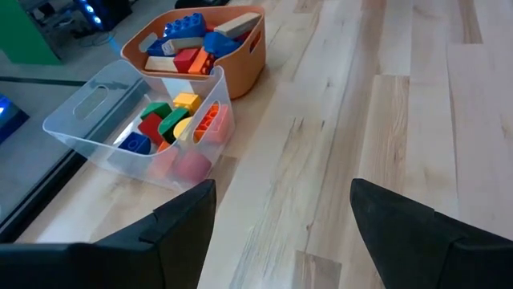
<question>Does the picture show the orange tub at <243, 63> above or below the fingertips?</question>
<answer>above</answer>
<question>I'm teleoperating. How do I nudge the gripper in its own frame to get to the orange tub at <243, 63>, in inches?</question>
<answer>left: 1.3 inches; up: 1.6 inches; forward: 10.6 inches</answer>
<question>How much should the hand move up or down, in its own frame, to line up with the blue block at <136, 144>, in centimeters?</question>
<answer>down: 5.4 centimeters</answer>
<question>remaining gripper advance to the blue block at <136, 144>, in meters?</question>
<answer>0.212 meters</answer>
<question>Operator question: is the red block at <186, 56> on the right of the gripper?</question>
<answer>no</answer>
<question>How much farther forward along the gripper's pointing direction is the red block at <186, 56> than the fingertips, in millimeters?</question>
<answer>294 millimeters</answer>
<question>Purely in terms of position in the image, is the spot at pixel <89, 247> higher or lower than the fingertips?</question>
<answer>lower</answer>
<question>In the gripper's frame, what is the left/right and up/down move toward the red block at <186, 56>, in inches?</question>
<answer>left: 4.5 inches; up: 2.0 inches</answer>
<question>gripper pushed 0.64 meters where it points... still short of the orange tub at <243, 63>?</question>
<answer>no</answer>
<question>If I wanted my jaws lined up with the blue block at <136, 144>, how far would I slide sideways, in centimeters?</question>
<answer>left: 16.6 centimeters</answer>
